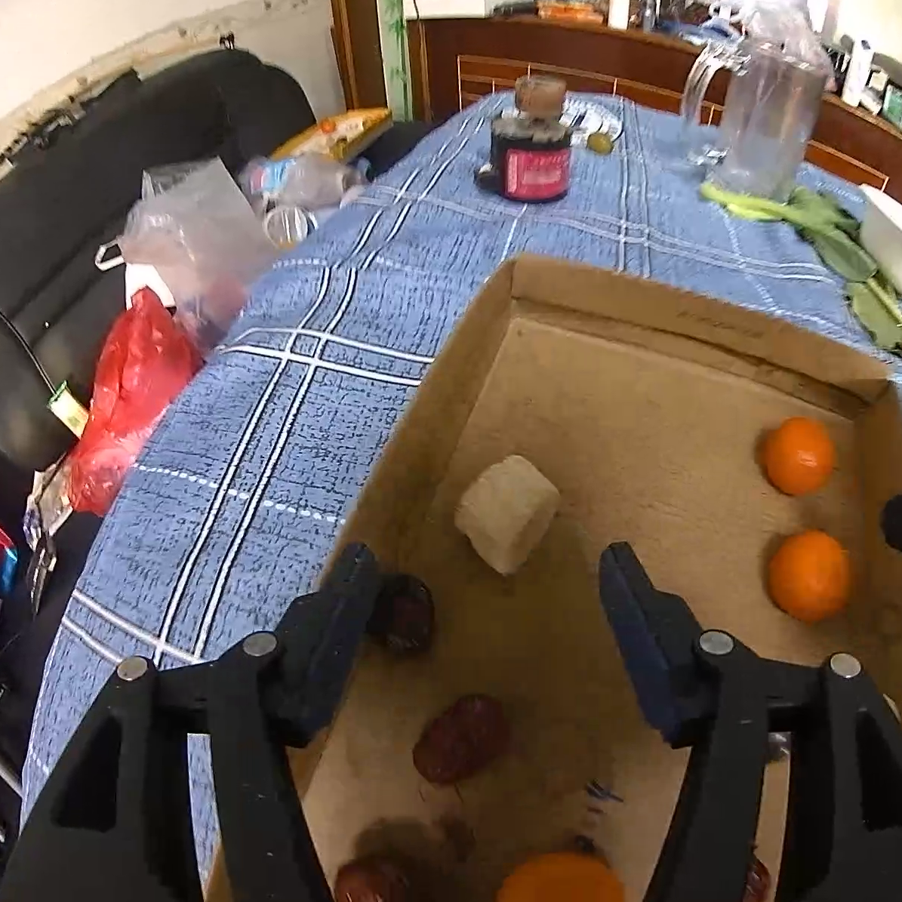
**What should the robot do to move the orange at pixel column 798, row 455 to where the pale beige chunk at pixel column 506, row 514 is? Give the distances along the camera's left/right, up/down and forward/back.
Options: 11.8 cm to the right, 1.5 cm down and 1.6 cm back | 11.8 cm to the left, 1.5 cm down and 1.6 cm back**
11.8 cm to the left, 1.5 cm down and 1.6 cm back

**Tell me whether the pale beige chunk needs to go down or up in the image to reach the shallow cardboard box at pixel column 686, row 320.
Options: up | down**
up

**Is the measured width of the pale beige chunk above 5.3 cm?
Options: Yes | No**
No

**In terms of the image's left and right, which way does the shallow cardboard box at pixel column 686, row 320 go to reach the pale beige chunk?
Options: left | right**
left

